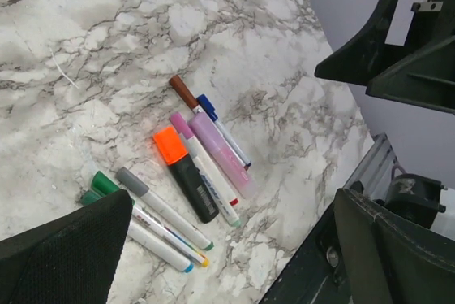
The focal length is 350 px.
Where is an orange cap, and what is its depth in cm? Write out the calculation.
Position in the image: (168, 140)
Opposite edges: (161, 130), (179, 160)
Size in the image = √((179 − 161)² + (160 − 130)²) = 35 px
Real size ≈ 3.5 cm
Distance = focal length × real size ÷ size in the image = 350 × 3.5 ÷ 35 = 35.0 cm
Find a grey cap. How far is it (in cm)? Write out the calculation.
Position in the image: (127, 178)
Opposite edges: (117, 170), (144, 193)
Size in the image = √((144 − 117)² + (193 − 170)²) = 35 px
Real size ≈ 3.1 cm
Distance = focal length × real size ÷ size in the image = 350 × 3.1 ÷ 35 = 31.0 cm
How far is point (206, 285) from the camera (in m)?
0.355
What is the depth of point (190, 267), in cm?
33.5
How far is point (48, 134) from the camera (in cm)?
28.3
